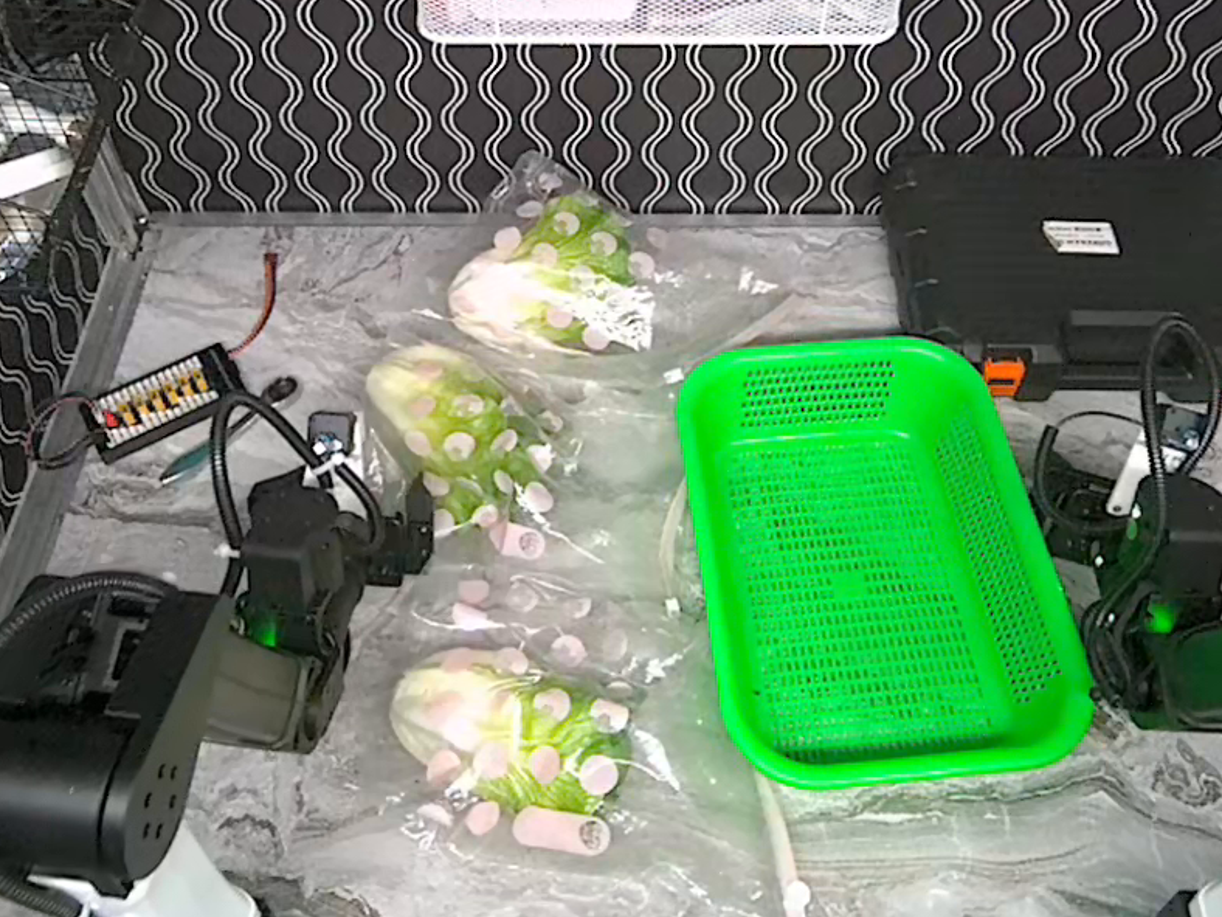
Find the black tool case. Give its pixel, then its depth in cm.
(1064, 275), 110.1 cm
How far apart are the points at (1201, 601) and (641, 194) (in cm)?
69.3
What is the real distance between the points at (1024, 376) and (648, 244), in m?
0.363
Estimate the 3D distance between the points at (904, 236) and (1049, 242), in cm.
13.6
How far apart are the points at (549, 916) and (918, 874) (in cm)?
26.5
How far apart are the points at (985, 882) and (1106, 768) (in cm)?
13.2
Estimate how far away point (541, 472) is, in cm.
94.2
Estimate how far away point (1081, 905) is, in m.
0.813
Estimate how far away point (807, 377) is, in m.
1.014
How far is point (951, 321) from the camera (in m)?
1.042
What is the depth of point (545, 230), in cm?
110.0
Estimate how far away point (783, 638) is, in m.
0.932
